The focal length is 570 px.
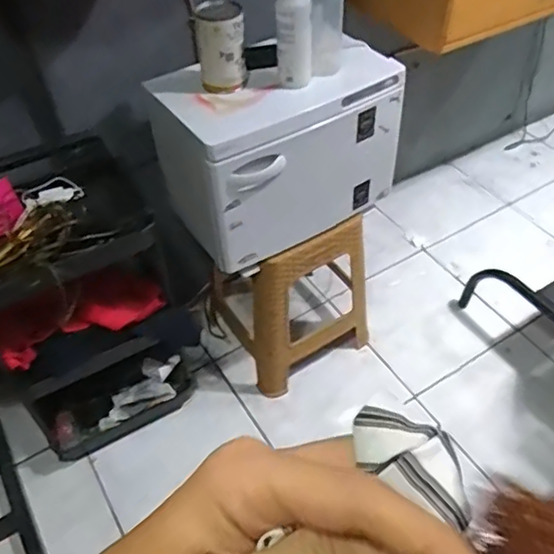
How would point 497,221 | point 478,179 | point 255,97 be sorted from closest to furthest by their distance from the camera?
point 255,97 < point 497,221 < point 478,179

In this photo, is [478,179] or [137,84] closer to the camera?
[137,84]

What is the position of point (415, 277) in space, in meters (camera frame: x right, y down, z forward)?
(0.433, 0.002, 1.775)

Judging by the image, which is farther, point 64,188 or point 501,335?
point 501,335

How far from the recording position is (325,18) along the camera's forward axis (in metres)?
1.194

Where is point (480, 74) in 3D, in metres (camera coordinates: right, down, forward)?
(0.701, -0.696, 1.960)

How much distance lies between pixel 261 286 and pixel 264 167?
0.314m

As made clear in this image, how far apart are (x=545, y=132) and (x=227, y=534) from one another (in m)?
2.482

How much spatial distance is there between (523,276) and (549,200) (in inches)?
22.00

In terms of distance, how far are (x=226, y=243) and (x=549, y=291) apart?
879 mm

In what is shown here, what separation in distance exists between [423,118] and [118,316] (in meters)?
1.291

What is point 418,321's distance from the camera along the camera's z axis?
5.550 ft

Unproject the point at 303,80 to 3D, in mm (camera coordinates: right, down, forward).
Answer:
(51, -377, 1089)

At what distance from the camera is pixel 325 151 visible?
1119 millimetres

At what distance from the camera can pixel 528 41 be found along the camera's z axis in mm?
1962

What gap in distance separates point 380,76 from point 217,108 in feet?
1.086

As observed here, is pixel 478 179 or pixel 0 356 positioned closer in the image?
pixel 0 356

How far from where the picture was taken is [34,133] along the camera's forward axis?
4.069ft

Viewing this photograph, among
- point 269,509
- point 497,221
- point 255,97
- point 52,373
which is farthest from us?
point 497,221

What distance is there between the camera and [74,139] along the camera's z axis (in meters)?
1.154

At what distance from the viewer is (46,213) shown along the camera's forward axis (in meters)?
1.115

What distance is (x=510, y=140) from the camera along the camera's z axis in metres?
2.277

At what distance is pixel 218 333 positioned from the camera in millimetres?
1725
